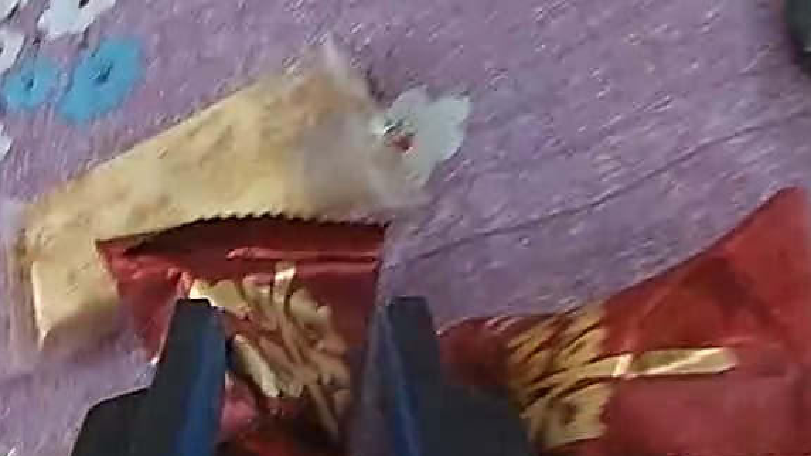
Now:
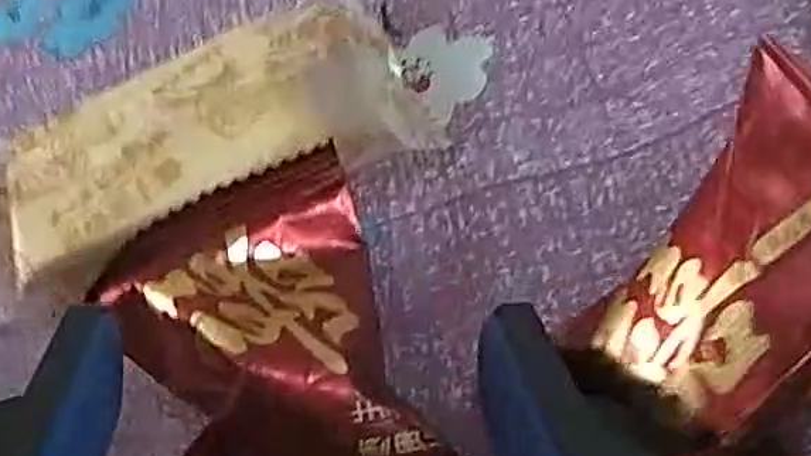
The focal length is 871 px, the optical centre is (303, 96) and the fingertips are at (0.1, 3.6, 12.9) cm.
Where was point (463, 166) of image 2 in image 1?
[442, 220]
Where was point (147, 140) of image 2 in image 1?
[154, 203]
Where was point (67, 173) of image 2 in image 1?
[81, 234]
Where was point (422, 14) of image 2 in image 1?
[405, 76]
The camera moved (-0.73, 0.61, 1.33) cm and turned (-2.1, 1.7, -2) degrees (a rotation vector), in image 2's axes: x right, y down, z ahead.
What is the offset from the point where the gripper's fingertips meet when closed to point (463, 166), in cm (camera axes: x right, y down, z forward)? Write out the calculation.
Same point in image 1: (442, 220)
Lens distortion: small
With the camera's turn undone = (442, 220) rotated by (2.1, -1.7, 2) degrees = (411, 191)
Disparity in x = 411 - 463 = -52 px
Pixels from centre = 411 - 303 = 108 px
Depth = (focal length * move right - pixels from centre * move ahead) / disparity = (871 * (-0.73) - 108 * 1.33) / (-52) = (-635.83 - 143.64) / (-52) = -779.47 / (-52) = 15.0 cm
Right of the camera = (x - centre x) * depth / focal length = (463 - 303) * 15.0 / 871 = 2.8 cm
Down from the camera = (y - centre y) * depth / focal length = (166 - 96) * 15.0 / 871 = 1.2 cm
Offset = (right, down, depth) - fingertips = (2.8, 1.2, 15.0) - (0.1, 3.6, 12.9) = (2.7, -2.4, 2.1) cm
If I closed now, would that point be between the fingertips? no
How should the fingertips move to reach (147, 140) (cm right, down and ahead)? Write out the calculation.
Same point in image 1: (154, 203)
Lens distortion: small
With the camera's turn undone = (154, 203) rotated by (2.1, -1.7, 2) degrees = (125, 166)
Disparity in y = 166 - 140 = 26 px
Pixels from centre = 166 - 96 = 70 px
Depth = (focal length * move down - pixels from centre * move ahead) / disparity = (871 * 0.61 - 70 * 1.33) / 26 = (531.31 - 93.1) / 26 = 438.21 / 26 = 16.9 cm
Right of the camera = (x - centre x) * depth / focal length = (147 - 303) * 16.9 / 871 = -3.0 cm
Down from the camera = (y - centre y) * depth / focal length = (140 - 96) * 16.9 / 871 = 0.9 cm
Offset = (right, down, depth) - fingertips = (-3.0, 0.9, 16.9) - (0.1, 3.6, 12.9) = (-3.1, -2.7, 4.0) cm
If I closed now, would that point be between the fingertips? no
